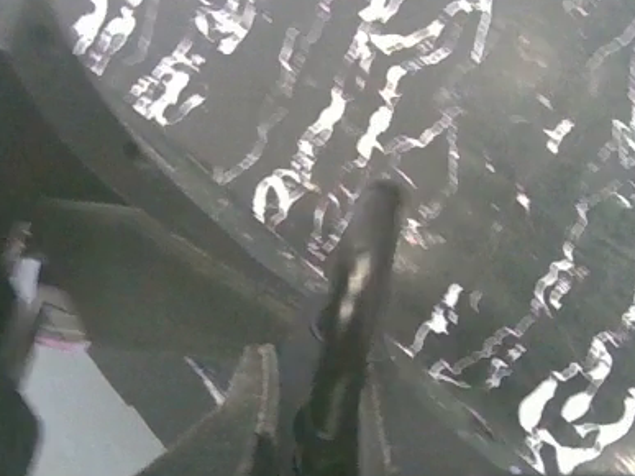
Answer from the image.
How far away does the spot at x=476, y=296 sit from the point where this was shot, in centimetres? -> Approximately 34.8 centimetres.
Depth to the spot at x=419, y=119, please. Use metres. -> Approximately 0.382 metres.
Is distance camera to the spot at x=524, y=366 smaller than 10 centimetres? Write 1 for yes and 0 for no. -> 0
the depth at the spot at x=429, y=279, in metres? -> Approximately 0.365 metres.
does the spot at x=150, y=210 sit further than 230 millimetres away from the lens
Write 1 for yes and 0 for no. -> 0
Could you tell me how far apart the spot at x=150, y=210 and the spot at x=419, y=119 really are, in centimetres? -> Approximately 25.0 centimetres.
